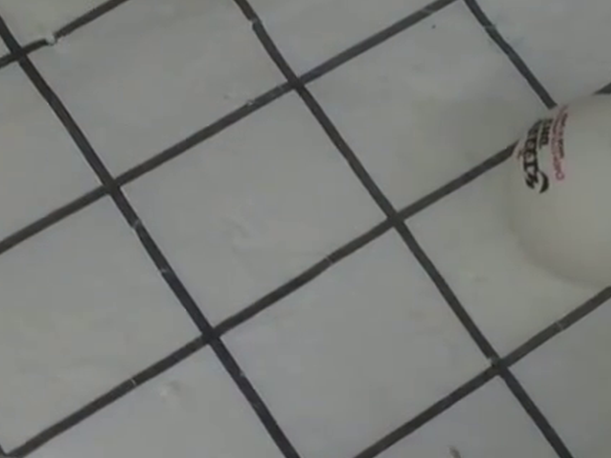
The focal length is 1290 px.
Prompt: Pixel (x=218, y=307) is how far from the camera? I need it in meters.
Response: 0.276

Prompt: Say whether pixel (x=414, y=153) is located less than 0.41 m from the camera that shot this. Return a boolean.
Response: true

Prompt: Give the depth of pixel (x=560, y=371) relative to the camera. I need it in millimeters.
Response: 275

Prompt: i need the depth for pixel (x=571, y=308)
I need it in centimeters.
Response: 28.0

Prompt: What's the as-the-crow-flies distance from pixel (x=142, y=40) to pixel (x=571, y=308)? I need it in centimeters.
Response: 11.5

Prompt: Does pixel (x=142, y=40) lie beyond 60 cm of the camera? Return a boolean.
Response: false

